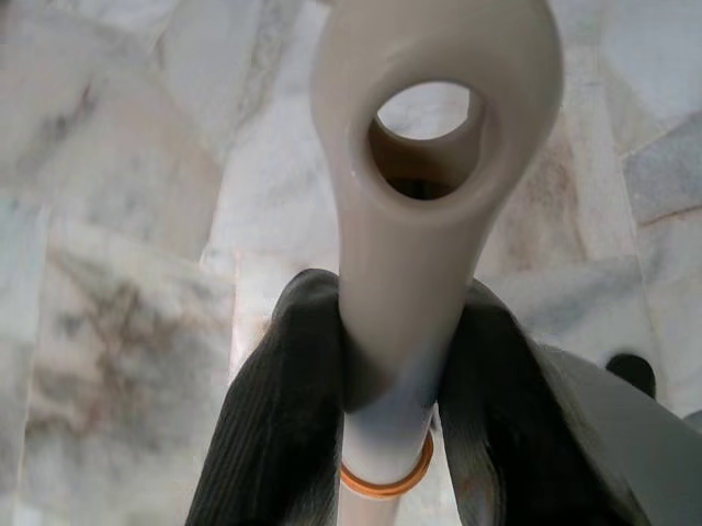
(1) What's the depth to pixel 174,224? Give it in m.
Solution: 0.726
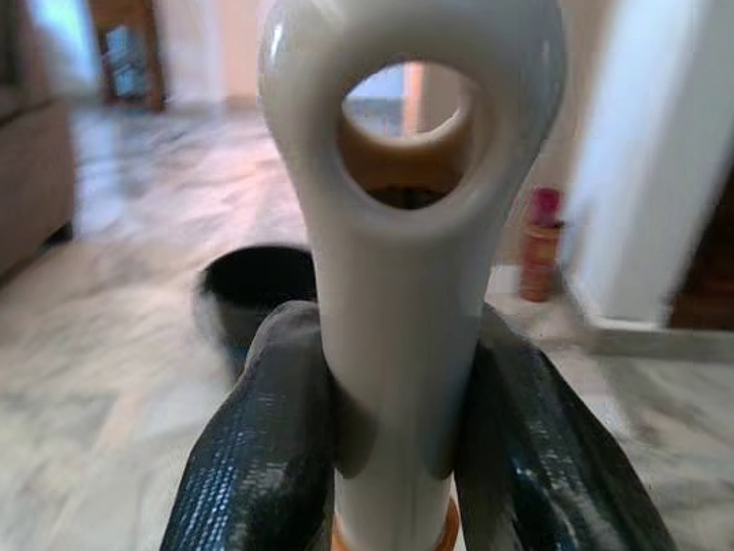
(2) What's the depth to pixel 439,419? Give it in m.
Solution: 0.078
